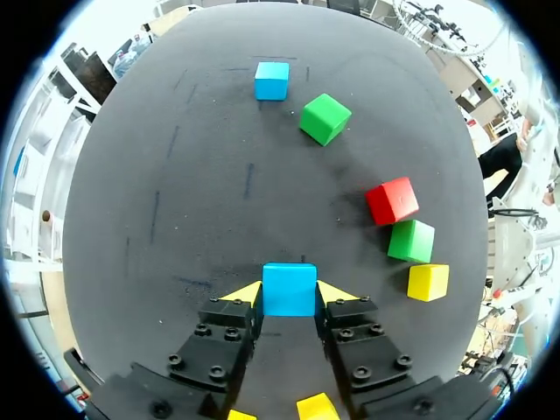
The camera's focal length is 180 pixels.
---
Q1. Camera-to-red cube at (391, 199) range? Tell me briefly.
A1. About 12.2cm.

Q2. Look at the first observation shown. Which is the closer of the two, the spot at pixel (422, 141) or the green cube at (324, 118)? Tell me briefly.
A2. The green cube at (324, 118) is the nearer one.

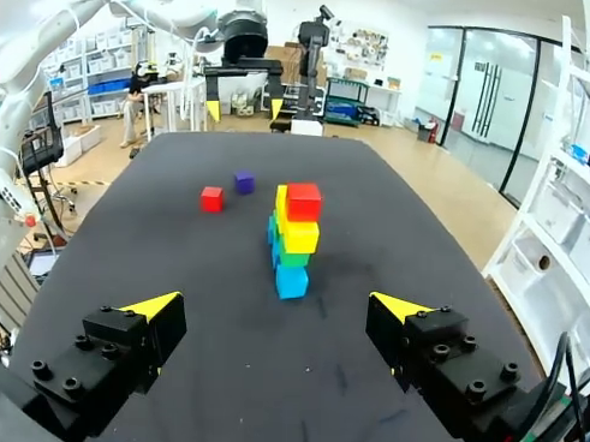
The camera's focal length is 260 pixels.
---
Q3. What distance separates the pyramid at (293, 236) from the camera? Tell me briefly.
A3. 25.5cm.

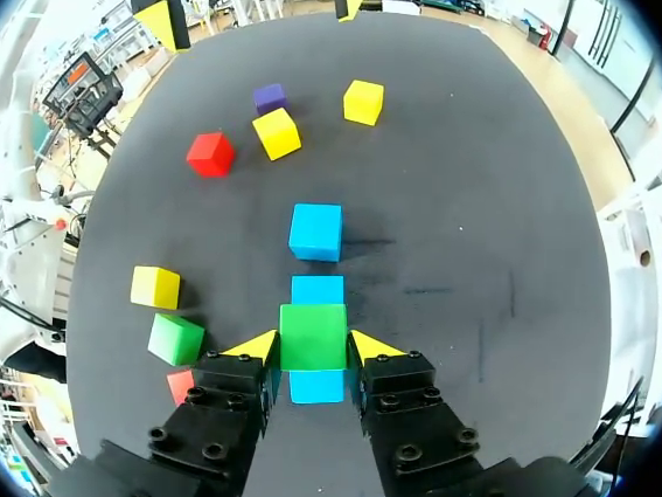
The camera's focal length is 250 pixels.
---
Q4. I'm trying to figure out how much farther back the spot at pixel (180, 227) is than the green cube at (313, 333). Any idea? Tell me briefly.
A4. It's 9.1cm farther away.

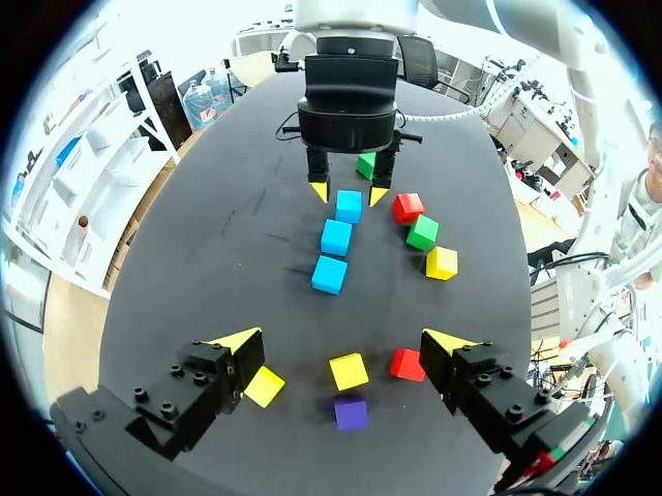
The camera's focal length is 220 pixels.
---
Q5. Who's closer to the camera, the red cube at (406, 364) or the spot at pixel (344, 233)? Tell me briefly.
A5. The red cube at (406, 364) is the nearer one.

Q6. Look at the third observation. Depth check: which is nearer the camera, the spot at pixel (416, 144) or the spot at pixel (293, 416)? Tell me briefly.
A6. That would be the spot at pixel (293, 416).

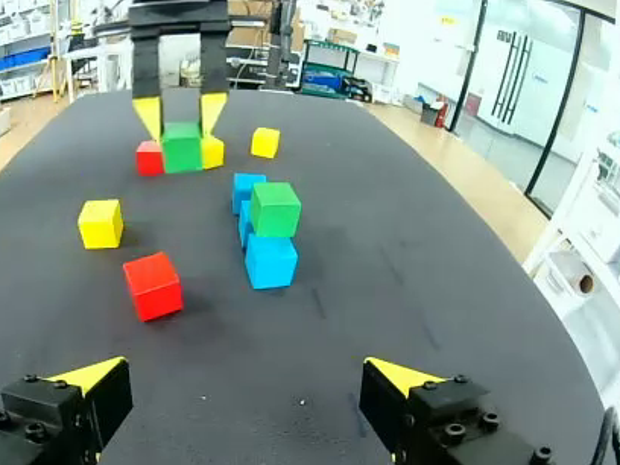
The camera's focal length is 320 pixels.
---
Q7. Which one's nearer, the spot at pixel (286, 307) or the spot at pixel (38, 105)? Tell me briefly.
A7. Looks like the spot at pixel (286, 307).

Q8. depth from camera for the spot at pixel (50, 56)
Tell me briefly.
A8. It's 238.8cm away.

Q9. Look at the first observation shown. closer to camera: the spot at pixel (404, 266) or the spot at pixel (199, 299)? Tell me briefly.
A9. The spot at pixel (199, 299) is nearer.

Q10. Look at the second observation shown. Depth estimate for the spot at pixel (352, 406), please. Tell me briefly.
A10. It's roughly 18.7cm from the lens.

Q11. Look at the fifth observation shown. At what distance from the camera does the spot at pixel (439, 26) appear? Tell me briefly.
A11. Maybe 397.5cm.

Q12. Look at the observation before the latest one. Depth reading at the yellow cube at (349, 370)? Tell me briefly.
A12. About 18.6cm from the camera.

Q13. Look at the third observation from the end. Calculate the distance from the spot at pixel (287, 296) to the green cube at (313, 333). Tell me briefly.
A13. It's about 6.9cm.

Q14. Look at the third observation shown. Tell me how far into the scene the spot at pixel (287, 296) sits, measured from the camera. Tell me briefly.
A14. It's roughly 17.0cm from the lens.

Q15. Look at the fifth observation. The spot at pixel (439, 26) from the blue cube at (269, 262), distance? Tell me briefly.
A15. I'd say 540.4cm.

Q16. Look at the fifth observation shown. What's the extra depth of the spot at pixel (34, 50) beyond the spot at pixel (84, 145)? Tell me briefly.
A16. Around 204.0cm deeper.

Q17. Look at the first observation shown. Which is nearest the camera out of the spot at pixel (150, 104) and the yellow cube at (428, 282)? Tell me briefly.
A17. The nearer one is the yellow cube at (428, 282).

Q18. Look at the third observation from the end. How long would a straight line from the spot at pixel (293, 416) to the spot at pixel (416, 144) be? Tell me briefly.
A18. I'd say 24.3cm.

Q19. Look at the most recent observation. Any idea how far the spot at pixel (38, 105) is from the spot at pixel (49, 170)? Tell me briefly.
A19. Close to 380.6cm.

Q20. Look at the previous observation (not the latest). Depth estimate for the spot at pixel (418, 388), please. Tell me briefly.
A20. 20.6cm or so.

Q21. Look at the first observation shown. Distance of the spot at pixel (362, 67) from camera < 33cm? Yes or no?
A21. yes

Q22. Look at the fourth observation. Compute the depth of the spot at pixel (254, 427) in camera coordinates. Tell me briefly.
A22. Roughly 17.0cm.

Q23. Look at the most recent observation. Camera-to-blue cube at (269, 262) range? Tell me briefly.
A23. Looks like 22.2cm.

